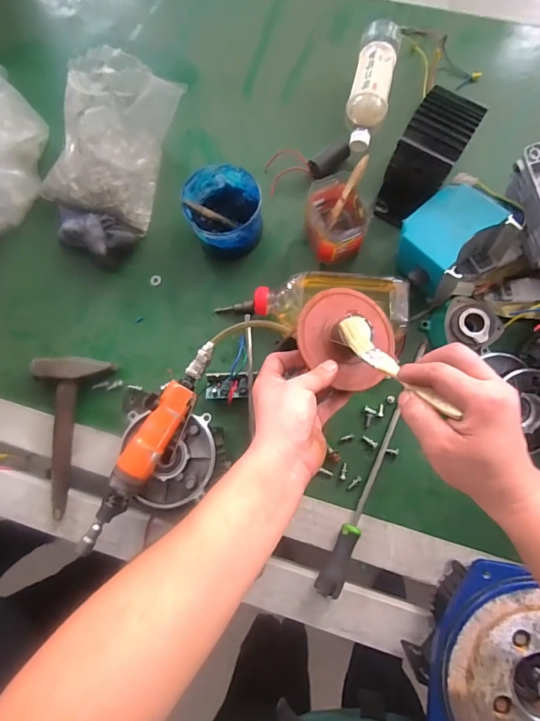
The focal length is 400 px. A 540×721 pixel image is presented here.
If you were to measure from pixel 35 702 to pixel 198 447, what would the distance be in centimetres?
28.5

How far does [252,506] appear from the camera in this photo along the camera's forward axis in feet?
1.081

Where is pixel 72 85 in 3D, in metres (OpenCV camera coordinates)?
(-0.291, -0.405, 0.590)

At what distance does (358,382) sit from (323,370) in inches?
1.71

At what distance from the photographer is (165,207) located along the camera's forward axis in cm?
66.1

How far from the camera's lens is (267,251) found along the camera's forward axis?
664 mm

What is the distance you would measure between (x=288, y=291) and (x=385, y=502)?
33.2 centimetres

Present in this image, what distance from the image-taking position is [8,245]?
0.671m

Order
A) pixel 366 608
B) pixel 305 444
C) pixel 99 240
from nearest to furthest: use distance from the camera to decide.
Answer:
pixel 305 444 → pixel 366 608 → pixel 99 240

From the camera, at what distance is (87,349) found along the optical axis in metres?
0.640

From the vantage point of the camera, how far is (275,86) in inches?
27.71

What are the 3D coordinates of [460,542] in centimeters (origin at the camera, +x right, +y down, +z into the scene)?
(26.9, 25.6, 56.4)

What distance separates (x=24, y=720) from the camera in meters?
0.243

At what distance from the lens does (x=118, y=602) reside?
284 millimetres

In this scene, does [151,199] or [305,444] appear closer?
[305,444]

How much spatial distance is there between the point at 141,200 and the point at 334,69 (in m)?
0.407

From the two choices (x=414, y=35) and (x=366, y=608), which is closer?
(x=366, y=608)

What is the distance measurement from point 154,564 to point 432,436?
0.236m

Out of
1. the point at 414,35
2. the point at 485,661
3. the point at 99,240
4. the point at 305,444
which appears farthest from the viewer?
the point at 414,35

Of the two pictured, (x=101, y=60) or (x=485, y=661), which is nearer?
(x=485, y=661)

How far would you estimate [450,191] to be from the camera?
0.562m

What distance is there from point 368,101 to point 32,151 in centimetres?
56.1

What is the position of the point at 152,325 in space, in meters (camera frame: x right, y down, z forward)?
(-0.190, -0.057, 0.645)
